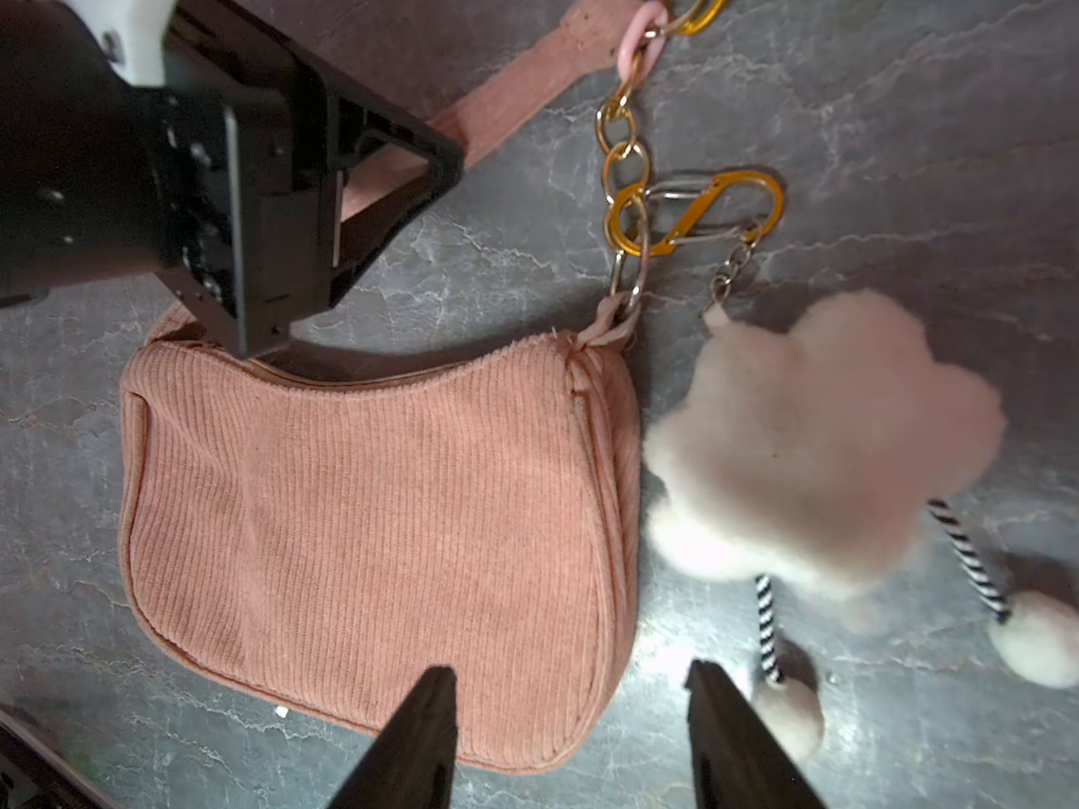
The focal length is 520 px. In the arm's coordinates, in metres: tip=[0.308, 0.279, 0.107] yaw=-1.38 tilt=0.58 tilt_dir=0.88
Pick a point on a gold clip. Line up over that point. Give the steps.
Gold clip: at (699, 213)
Going straight down, the gripper lands at: (662, 562)
Error right in the image ~ 0.009 m
Error up in the image ~ 0.107 m
Image right, in the arm's axes = (cos(yaw), sin(yaw)) = (cos(-1.38), sin(-1.38)) = (0.190, -0.982)
Image up, in the arm's axes = (-sin(yaw), cos(yaw)) = (0.982, 0.190)
Move = error right * image right + error up * image up = 0.009 * (0.190, -0.982) + 0.107 * (0.982, 0.190) = (0.107, 0.011) m
Goal = tip + move = (0.308, 0.279) + (0.107, 0.011) = (0.415, 0.290) m
Length of the move = sqrt(0.107**2 + 0.011**2) = 0.108 m
Already lined up (within 0.02 m)? 0.108 >= 0.02, so no
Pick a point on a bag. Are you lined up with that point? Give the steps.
Bag: at (379, 508)
Going straight down, the gripper lands at: (662, 562)
Error right in the image ~ -0.111 m
Error up in the image ~ 0.008 m
Image right, in the arm's axes = (cos(yaw), sin(yaw)) = (cos(-1.38), sin(-1.38)) = (0.190, -0.982)
Image up, in the arm's axes = (-sin(yaw), cos(yaw)) = (0.982, 0.190)
Move = error right * image right + error up * image up = -0.111 * (0.190, -0.982) + 0.008 * (0.982, 0.190) = (-0.013, 0.111) m
Goal = tip + move = (0.308, 0.279) + (-0.013, 0.111) = (0.295, 0.390) m
Length of the move = sqrt((-0.013)**2 + 0.111**2) = 0.112 m
Lined up (within 0.02 m)? 0.112 >= 0.02, so no
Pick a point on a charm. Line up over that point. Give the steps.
Charm: at (818, 446)
Going straight down, the gripper lands at: (662, 562)
Error right in the image ~ 0.044 m
Error up in the image ~ 0.039 m
Image right, in the arm's axes = (cos(yaw), sin(yaw)) = (cos(-1.38), sin(-1.38)) = (0.190, -0.982)
Image up, in the arm's axes = (-sin(yaw), cos(yaw)) = (0.982, 0.190)
Move = error right * image right + error up * image up = 0.044 * (0.190, -0.982) + 0.039 * (0.982, 0.190) = (0.047, -0.036) m
Goal = tip + move = (0.308, 0.279) + (0.047, -0.036) = (0.355, 0.243) m
Length of the move = sqrt(0.047**2 + (-0.036)**2) = 0.059 m
Already lined up (within 0.02 m)? 0.059 >= 0.02, so no
